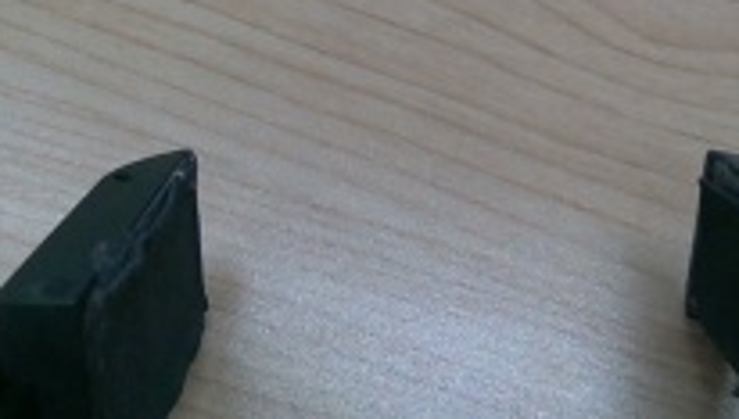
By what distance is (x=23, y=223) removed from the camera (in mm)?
114

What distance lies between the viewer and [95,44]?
0.420 feet

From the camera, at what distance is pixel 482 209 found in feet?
0.38

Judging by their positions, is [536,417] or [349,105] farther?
[349,105]

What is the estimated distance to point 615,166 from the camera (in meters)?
0.12

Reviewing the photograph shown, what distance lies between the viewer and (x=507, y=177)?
117 mm

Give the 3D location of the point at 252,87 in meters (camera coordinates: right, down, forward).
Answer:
(-0.019, -0.020, 0.124)

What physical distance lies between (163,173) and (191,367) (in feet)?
0.10

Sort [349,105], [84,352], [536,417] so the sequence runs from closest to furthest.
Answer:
[84,352] < [536,417] < [349,105]

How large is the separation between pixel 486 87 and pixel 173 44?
2.04 inches

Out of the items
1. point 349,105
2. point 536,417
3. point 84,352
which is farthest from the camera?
point 349,105

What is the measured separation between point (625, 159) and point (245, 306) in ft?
0.20

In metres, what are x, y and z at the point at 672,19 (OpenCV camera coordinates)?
(0.052, -0.033, 0.130)

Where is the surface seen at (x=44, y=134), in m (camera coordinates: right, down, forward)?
(-0.050, -0.012, 0.120)

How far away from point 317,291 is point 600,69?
0.193 ft

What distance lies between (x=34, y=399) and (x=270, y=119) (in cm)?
6.4

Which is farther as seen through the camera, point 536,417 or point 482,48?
point 482,48

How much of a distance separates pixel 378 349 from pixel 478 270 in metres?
0.02

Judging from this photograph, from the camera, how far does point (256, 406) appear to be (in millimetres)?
103

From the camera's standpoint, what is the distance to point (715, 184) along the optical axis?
0.281 feet

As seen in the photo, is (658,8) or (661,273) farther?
(658,8)

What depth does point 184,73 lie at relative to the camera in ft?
0.41

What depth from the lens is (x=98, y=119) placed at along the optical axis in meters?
0.12
